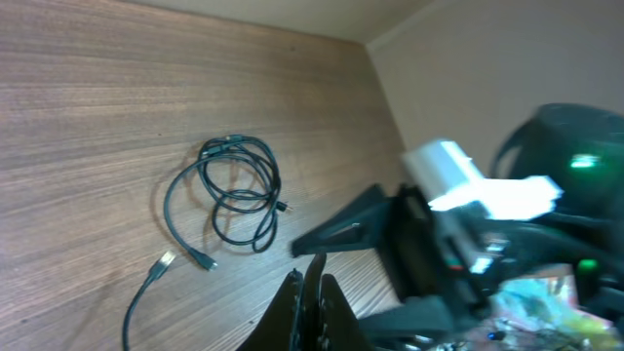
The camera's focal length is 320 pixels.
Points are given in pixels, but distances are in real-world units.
Measured point to point, the spot at (x=130, y=64) and the spot at (x=479, y=190) are 488 millimeters apart.
From the look of it, the spot at (x=24, y=126) is 350 millimeters from the camera.
Seen from the camera, the spot at (x=130, y=64) lies at a depth of 452 millimeters.
Along the camera's viewing axis, the spot at (x=229, y=115) is 550 millimeters out.
From where the picture was taken, the spot at (x=281, y=186) is about 586 millimeters away.
